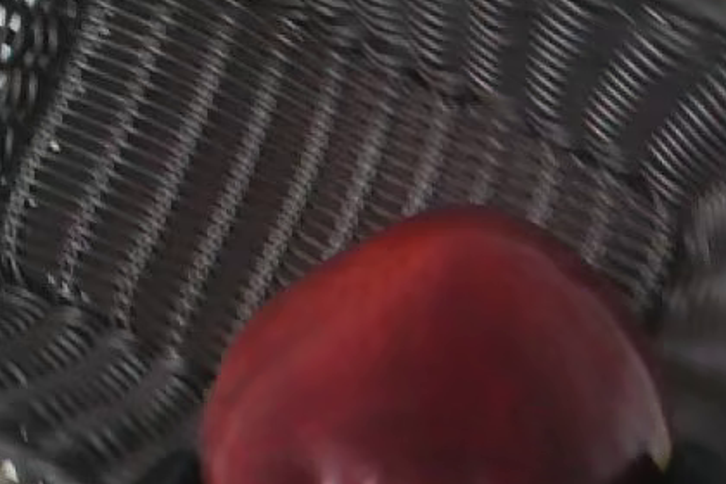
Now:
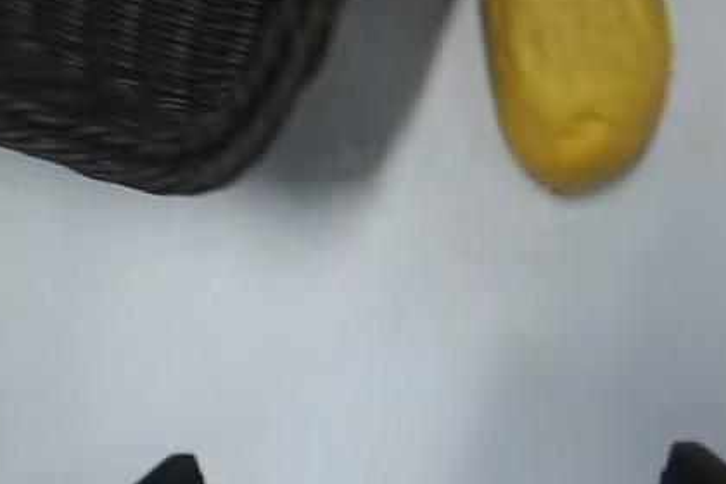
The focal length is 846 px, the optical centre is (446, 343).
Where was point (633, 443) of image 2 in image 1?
out of view
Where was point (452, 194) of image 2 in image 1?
out of view
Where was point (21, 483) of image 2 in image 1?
out of view
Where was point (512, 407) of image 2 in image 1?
out of view
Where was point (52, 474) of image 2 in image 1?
out of view
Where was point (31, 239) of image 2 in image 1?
out of view
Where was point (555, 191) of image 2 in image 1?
out of view
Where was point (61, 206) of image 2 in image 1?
out of view
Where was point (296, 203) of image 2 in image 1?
out of view
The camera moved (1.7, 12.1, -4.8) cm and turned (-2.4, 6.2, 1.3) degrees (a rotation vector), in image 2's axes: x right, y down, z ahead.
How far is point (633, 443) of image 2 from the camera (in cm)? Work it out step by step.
Same point in image 1: out of view, so can't triangulate
Depth by eye ≈ 35.5 cm
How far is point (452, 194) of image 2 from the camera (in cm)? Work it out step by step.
Same point in image 1: out of view, so can't triangulate
Depth by eye ≈ 35.0 cm
